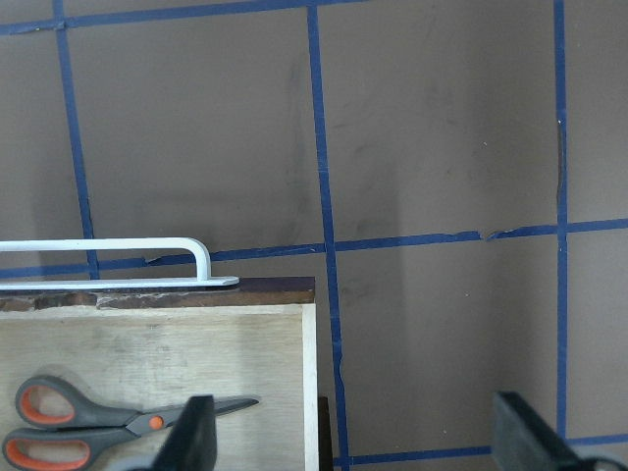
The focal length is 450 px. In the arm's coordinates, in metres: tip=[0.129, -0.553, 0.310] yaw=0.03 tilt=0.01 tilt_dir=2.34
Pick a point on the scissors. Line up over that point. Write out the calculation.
Scissors: at (90, 427)
Spot straight below the gripper: (331, 266)
Offset right in the image ~ -0.193 m
Offset up in the image ~ -0.106 m
Image right, in the arm's axes = (cos(yaw), sin(yaw)) = (cos(0.03), sin(0.03)) = (1.000, 0.030)
Image up, in the arm's axes = (-sin(yaw), cos(yaw)) = (-0.030, 1.000)
Move = offset right * image right + offset up * image up = -0.193 * (1.000, 0.030) + (-0.106) * (-0.030, 1.000) = (-0.190, -0.112) m
New position = tip + move = (0.129, -0.553) + (-0.190, -0.112) = (-0.061, -0.665) m
Length of the move = sqrt((-0.190)**2 + (-0.112)**2) = 0.221 m
Lined up to begin with (within 0.02 m)? 0.221 >= 0.02, so no
